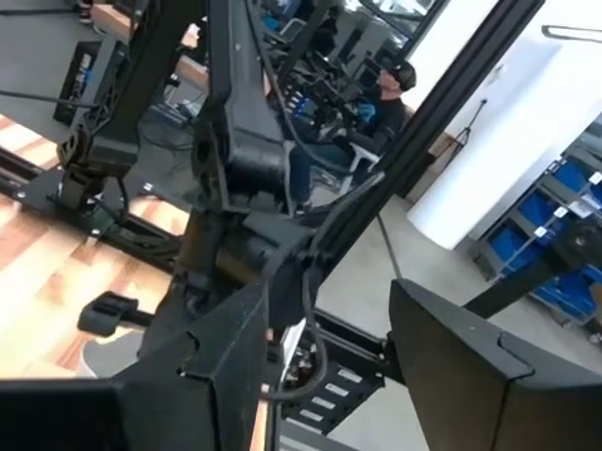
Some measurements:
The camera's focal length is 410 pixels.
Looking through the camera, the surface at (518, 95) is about 3.8m away.
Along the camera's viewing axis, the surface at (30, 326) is 0.4m out.
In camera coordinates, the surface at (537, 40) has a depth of 3.7m.
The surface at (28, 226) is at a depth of 0.5m.
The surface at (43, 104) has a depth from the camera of 2.4m.
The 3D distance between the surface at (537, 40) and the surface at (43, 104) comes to 4.0m.
